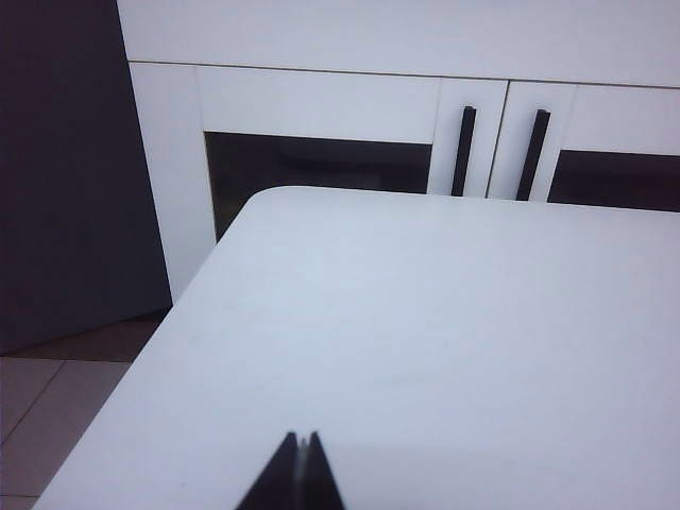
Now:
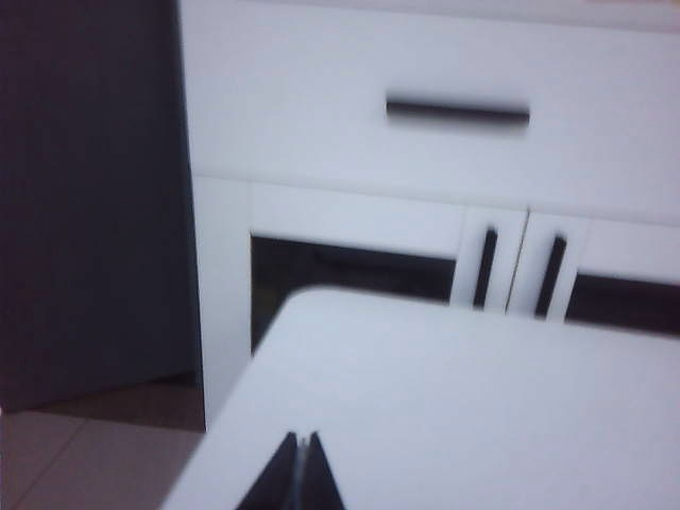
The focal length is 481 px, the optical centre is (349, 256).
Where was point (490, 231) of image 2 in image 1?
[467, 107]
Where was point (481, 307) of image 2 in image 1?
[460, 196]
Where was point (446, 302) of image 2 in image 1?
[423, 194]
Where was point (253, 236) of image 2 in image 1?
[206, 131]
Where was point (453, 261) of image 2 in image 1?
[428, 146]
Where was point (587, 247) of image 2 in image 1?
[572, 119]
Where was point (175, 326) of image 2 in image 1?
[147, 261]
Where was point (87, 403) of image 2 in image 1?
[64, 344]
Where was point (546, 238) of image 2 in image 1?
[528, 111]
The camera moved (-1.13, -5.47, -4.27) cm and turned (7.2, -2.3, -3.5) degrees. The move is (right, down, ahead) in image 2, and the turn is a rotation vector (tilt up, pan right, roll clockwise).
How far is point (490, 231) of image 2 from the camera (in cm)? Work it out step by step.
In image 1: (467, 107)
Lens distortion: small
Without the rotation = (467, 107) rotated by (-7.2, 2.3, 3.5) degrees = (491, 178)
Disparity in y = 178 - 231 = -53 px
Pixels from centre = 178 - 256 = -78 px
Depth = (focal length * move down - pixels from centre * move ahead) / disparity = (481 * (-5.47) - (-78) * (-4.27)) / (-53) = (-2631.07 - 333.06) / (-53) = -2964.13 / (-53) = 55.9 cm
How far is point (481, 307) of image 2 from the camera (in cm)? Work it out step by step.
In image 1: (460, 196)
Lens distortion: small
Without the rotation = (460, 196) rotated by (-7.2, 2.3, 3.5) degrees = (481, 264)
Disparity in y = 264 - 307 = -43 px
Pixels from centre = 264 - 256 = 8 px
Depth = (focal length * move down - pixels from centre * move ahead) / disparity = (481 * (-5.47) - 8 * (-4.27)) / (-43) = (-2631.07 - (-34.16)) / (-43) = -2596.91 / (-43) = 60.4 cm
